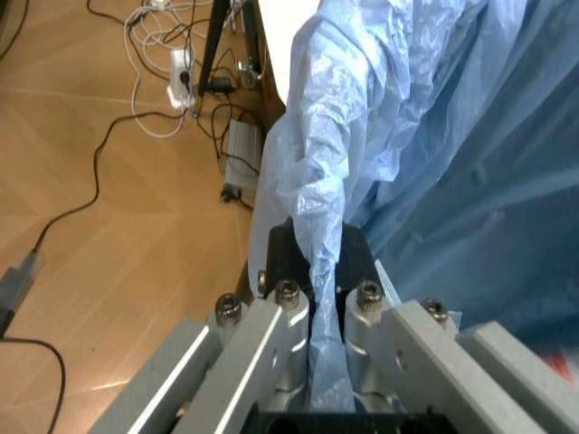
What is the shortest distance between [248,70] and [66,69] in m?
0.71

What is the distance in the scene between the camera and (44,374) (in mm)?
721

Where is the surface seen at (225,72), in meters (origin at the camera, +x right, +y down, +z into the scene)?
(-0.291, -0.510, 1.347)

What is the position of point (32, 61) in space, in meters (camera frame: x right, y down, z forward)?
(-0.924, -0.428, 1.044)

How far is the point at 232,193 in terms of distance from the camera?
111.1 cm

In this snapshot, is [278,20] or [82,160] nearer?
[278,20]

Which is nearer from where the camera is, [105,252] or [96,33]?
[105,252]

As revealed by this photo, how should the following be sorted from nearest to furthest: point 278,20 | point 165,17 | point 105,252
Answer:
point 278,20 → point 105,252 → point 165,17

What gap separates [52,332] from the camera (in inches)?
29.85

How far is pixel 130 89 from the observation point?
45.24 inches

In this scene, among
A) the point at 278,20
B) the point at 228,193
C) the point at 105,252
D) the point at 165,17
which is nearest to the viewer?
the point at 278,20

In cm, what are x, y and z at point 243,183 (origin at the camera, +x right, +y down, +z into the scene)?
(-17.1, -10.6, 111.6)

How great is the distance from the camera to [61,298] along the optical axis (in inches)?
31.18

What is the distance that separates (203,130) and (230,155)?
0.17m

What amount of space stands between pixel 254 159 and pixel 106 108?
564 mm

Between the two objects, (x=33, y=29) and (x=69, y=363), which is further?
(x=33, y=29)

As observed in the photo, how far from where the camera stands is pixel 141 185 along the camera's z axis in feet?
3.31

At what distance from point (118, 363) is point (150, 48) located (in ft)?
3.24

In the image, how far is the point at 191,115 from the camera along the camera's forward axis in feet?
3.96

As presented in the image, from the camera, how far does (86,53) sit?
3.736 ft

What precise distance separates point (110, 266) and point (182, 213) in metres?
0.25

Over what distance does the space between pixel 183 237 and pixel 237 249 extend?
185 mm

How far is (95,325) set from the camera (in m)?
0.80
